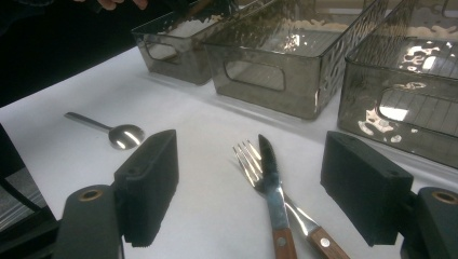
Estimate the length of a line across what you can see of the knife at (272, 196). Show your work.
Actual size: about 1.5 cm
Endpoints: (265, 198), (284, 195)
Size in the image = sqrt((284 - 265)^2 + (198 - 195)^2) = 19 px
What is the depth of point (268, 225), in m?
0.184
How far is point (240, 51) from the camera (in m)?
0.261
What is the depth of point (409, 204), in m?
0.069
